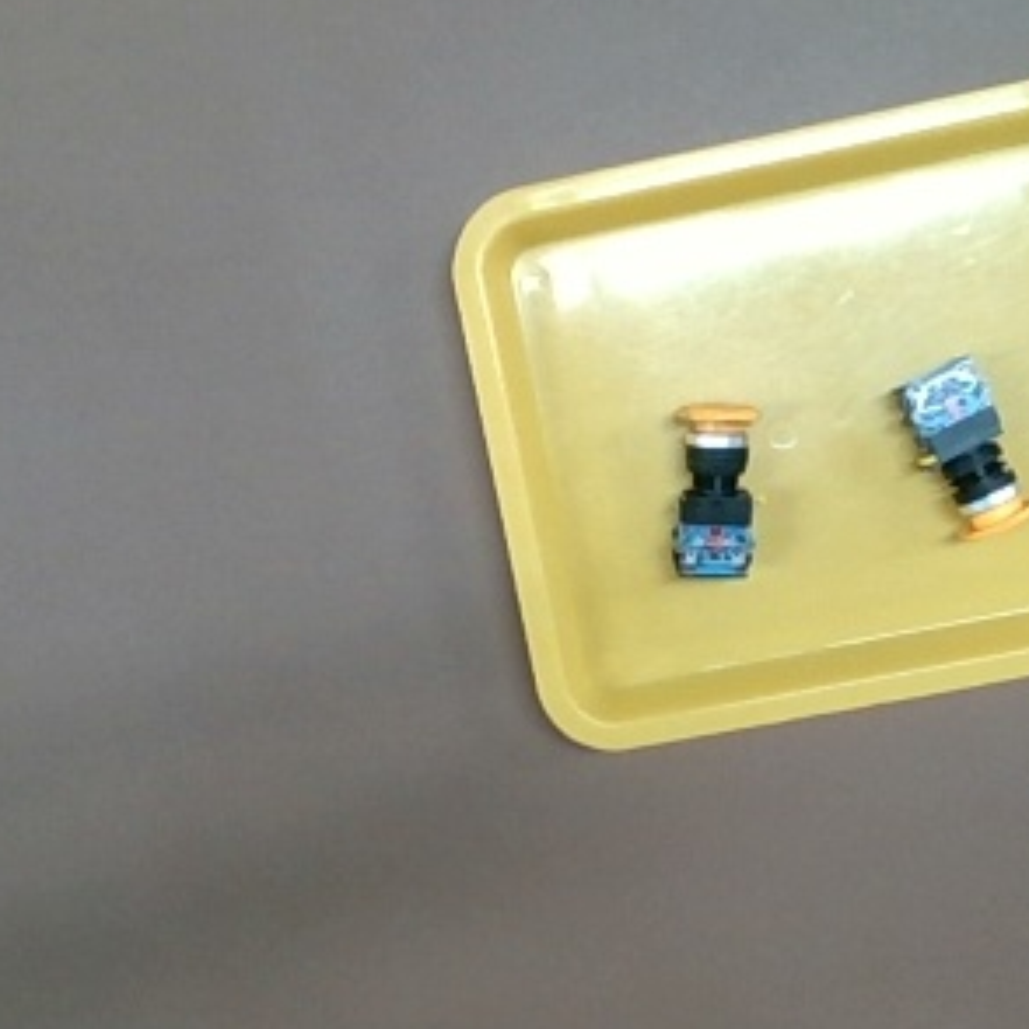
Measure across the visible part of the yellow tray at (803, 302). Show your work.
True size: about 26.6 cm
Edges: (812, 127), (919, 698)
Apparent size = sqrt((919 - 812)^2 + (698 - 127)^2) = 581 px
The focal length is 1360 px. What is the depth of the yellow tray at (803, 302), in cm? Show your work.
Depth = focal length * true size / apparent size = 1360 * 26.6 / 581 = 62.3 cm
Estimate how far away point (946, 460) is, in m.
0.62
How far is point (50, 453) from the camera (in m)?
0.66
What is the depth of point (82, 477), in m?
0.66
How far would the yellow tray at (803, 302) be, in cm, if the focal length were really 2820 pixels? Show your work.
Depth = focal length * true size / apparent size = 2820 * 26.6 / 581 = 129.1 cm
